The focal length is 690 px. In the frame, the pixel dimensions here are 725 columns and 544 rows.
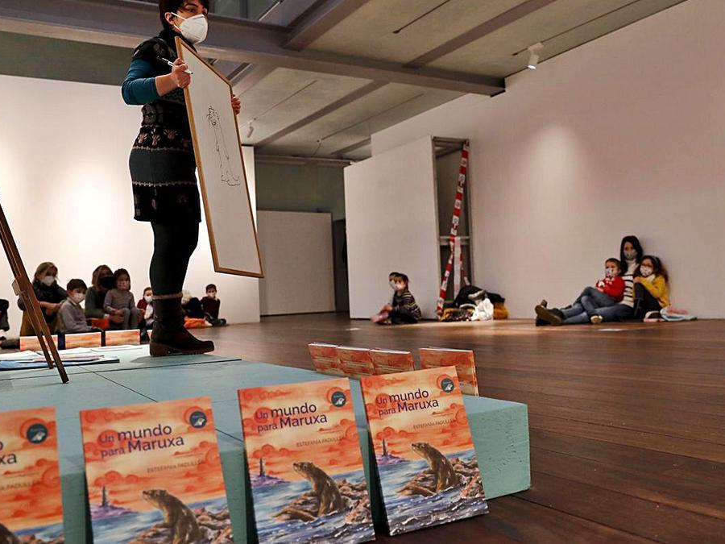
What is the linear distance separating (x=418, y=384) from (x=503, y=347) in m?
2.80

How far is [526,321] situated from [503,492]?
6.39 meters

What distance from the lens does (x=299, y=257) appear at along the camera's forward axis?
13.0 meters

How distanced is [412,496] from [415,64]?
7.10 m

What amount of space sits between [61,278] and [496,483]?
8102 mm

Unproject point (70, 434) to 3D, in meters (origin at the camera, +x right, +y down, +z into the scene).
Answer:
(-0.42, 0.24, 1.00)

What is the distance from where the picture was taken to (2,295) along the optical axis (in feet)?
26.0

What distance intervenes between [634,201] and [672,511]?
6.21 metres

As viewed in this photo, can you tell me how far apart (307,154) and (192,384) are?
10955mm

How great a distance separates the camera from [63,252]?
8.24 metres

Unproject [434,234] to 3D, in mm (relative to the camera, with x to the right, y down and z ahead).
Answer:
(894, -470, 8595)

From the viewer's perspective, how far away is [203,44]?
244 inches

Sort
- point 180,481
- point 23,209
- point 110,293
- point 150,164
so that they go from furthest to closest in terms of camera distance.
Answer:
point 23,209
point 110,293
point 150,164
point 180,481

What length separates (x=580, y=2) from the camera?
238 inches

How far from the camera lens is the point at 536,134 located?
7710mm

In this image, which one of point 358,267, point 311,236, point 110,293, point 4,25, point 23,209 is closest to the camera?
point 4,25

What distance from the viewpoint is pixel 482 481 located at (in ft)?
3.41

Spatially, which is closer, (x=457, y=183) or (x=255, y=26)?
(x=255, y=26)

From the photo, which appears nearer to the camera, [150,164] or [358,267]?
[150,164]

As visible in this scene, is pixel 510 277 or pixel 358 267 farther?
pixel 358 267

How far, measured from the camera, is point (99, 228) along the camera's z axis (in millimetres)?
8494

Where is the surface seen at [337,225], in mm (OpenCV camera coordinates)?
(-495, -912, 13488)

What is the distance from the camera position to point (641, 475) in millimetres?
1077
